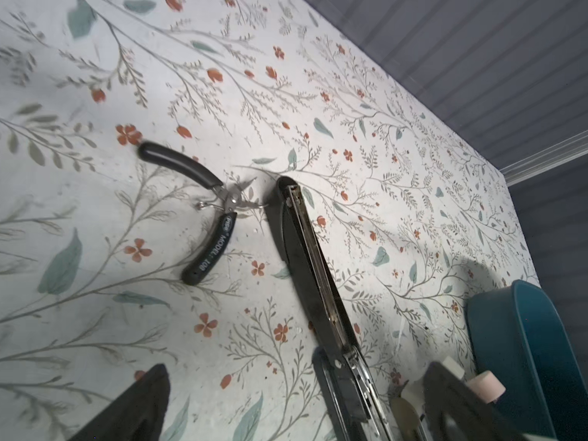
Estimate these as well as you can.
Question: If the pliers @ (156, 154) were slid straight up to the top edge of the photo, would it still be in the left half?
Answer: yes

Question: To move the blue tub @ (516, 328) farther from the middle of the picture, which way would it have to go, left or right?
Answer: right

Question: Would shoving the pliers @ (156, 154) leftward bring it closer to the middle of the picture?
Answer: no

